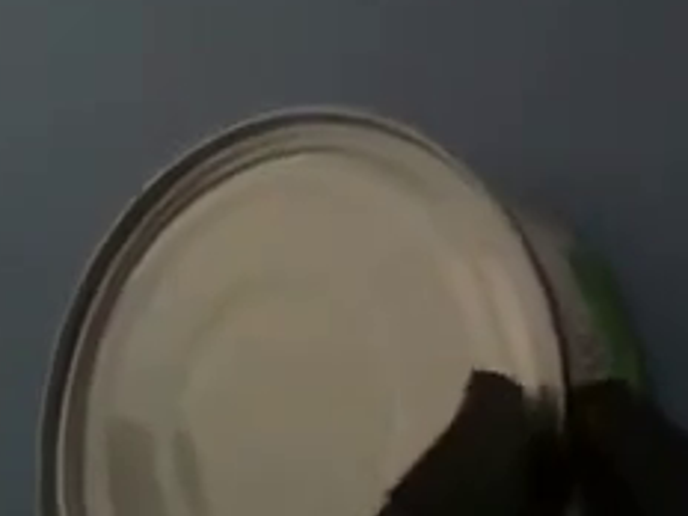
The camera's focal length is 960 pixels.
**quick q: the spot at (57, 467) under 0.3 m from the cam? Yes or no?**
Yes.

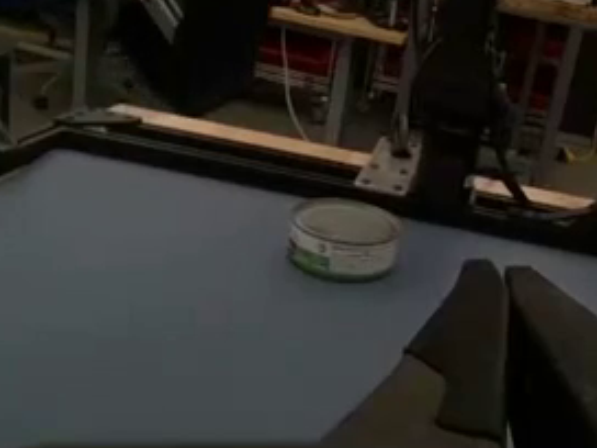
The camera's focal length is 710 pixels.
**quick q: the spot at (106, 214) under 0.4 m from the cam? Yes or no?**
No.

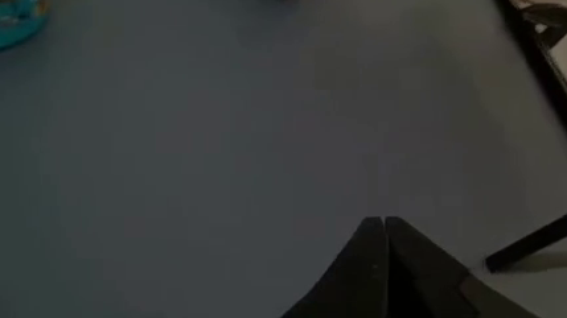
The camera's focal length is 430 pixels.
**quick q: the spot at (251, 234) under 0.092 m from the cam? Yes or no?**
No.

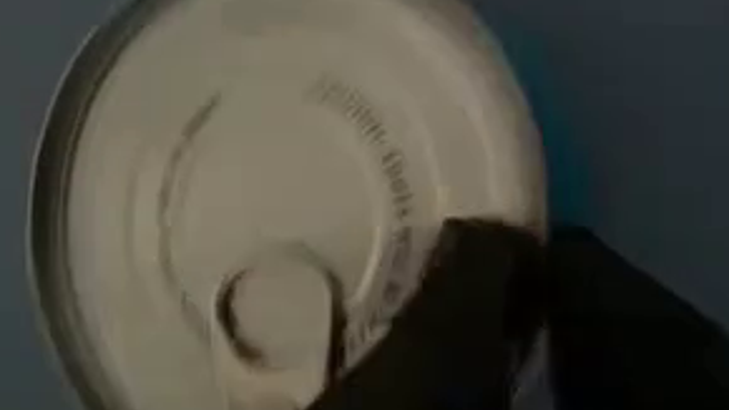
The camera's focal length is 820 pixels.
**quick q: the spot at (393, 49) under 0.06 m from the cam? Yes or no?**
No.

